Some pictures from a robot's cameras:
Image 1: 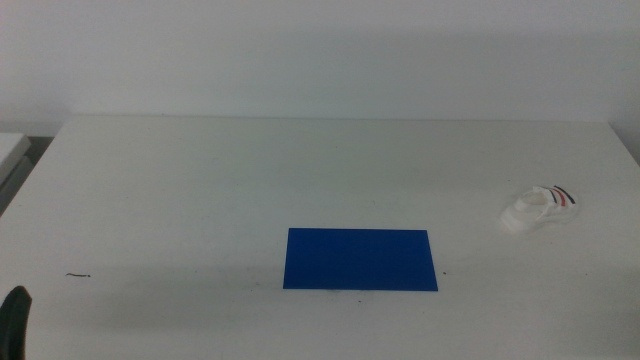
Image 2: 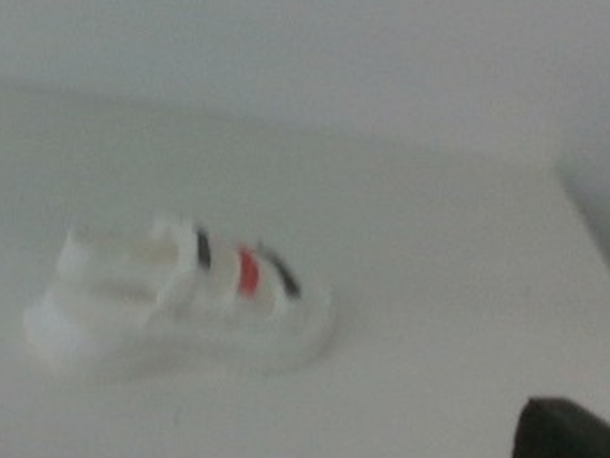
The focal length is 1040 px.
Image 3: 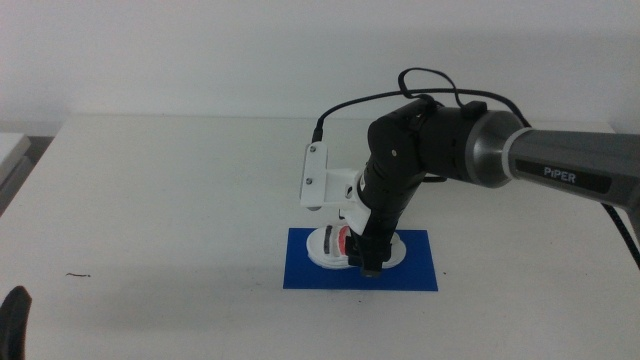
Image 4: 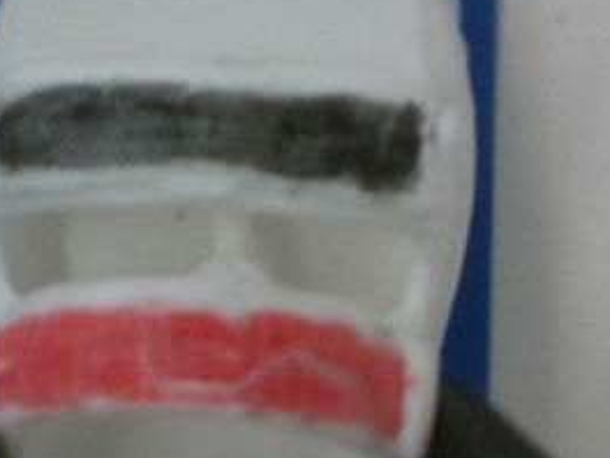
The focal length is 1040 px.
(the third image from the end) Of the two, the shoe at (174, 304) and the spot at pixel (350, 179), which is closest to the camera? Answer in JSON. {"estimate": "shoe at (174, 304)"}
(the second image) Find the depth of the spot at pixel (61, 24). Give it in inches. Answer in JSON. {"estimate_in": 24.3}
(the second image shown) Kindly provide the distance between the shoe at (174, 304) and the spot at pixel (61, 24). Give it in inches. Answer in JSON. {"estimate_in": 10.7}
